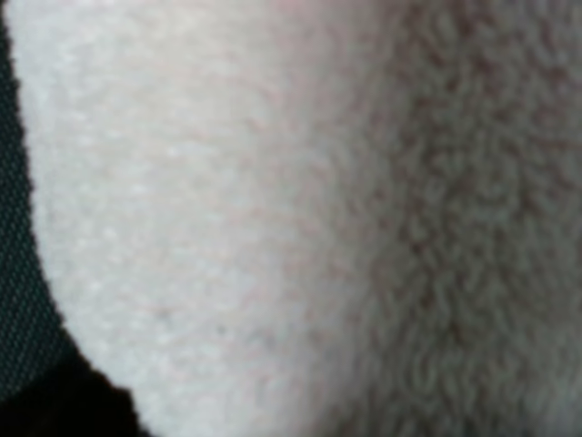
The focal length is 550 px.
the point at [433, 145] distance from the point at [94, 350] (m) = 0.044
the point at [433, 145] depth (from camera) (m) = 0.046
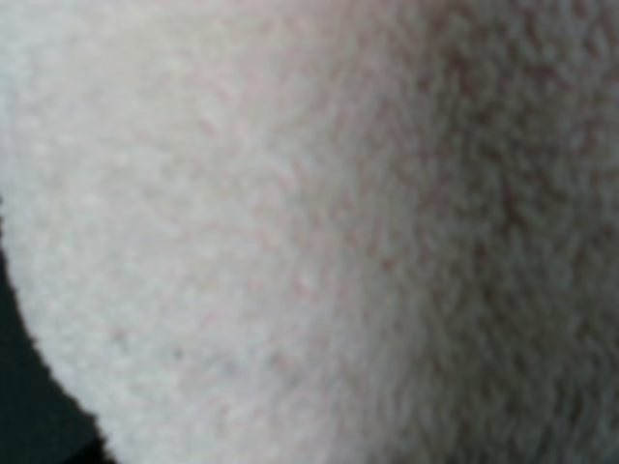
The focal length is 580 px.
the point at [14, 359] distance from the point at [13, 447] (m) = 0.049
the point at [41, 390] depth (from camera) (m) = 0.310
